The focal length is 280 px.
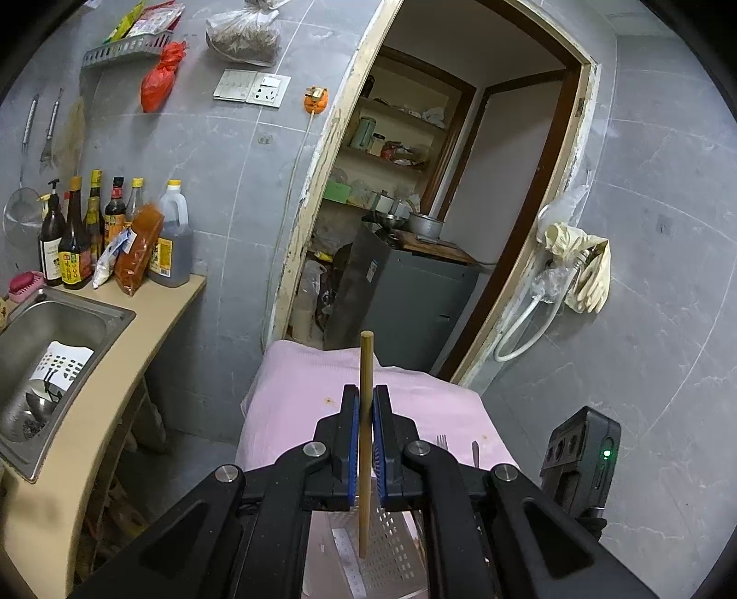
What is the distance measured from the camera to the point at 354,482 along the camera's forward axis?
0.235 ft

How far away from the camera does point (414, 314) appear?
1.27 metres

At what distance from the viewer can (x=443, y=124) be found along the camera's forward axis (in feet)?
5.18

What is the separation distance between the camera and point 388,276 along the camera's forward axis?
1.15 meters

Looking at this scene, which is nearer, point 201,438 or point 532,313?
point 532,313

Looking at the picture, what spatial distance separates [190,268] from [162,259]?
11.9 centimetres

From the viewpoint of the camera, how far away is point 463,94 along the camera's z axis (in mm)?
1421

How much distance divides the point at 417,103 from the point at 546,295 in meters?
1.69

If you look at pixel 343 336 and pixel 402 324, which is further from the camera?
pixel 343 336

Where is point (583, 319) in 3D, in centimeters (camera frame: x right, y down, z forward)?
(68.0, -0.7, 68.6)

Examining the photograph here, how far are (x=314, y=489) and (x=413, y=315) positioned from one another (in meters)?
1.23

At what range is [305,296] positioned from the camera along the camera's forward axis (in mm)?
1669

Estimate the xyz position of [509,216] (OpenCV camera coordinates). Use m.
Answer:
(0.676, -0.488, 1.130)

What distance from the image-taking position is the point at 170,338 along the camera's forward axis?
731mm

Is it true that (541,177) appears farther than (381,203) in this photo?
No

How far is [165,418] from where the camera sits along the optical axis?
2.919ft

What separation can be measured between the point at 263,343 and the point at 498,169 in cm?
139.8

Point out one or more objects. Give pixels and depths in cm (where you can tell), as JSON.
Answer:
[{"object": "wooden chopstick", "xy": [365, 368]}, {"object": "open doorway", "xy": [438, 207], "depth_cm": 180.2}, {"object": "fork", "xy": [441, 443]}, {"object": "white perforated utensil holder", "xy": [387, 553], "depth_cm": 20.2}, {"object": "steel sink", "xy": [50, 332]}]
